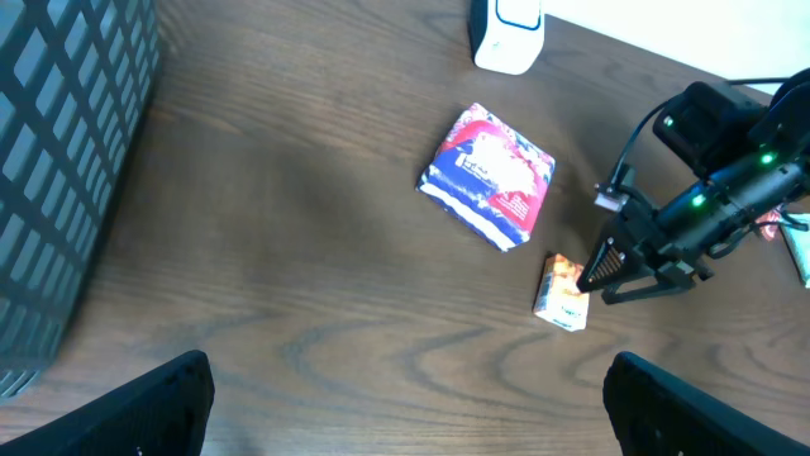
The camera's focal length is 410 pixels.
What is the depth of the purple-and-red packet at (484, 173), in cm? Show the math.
Physical size ≈ 13.5 cm
Opposite edges: (443, 143), (538, 212)
Apparent size = √((538 − 443)² + (212 − 143)²) = 117 px
Depth = focal length × physical size ÷ apparent size = 410 × 13.5 ÷ 117 = 47.3 cm
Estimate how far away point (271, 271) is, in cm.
38.8
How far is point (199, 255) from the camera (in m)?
0.370
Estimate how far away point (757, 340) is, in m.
0.602
